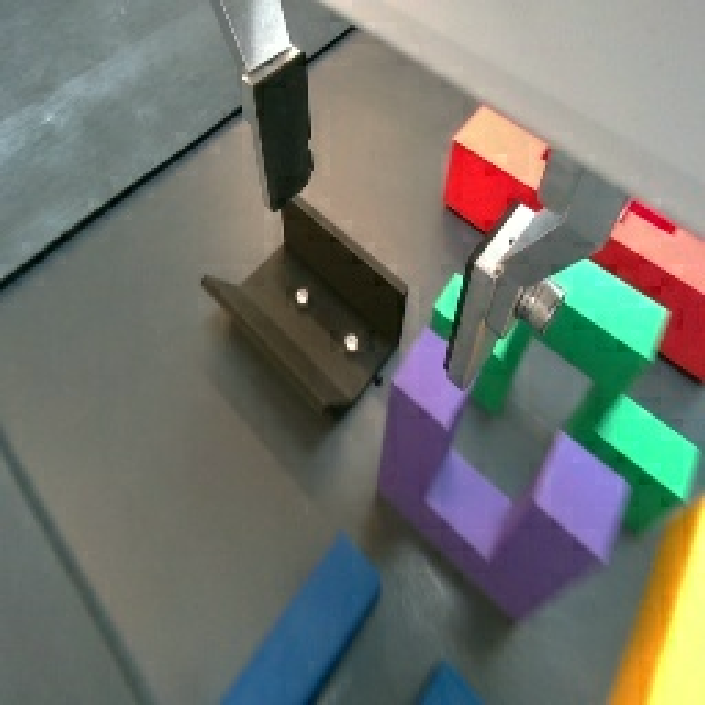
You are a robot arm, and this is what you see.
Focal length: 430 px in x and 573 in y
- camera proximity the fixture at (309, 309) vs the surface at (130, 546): the surface at (130, 546)
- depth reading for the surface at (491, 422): 0.300 m
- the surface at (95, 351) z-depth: 0.324 m
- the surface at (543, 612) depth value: 0.246 m
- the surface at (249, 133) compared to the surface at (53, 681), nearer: the surface at (53, 681)
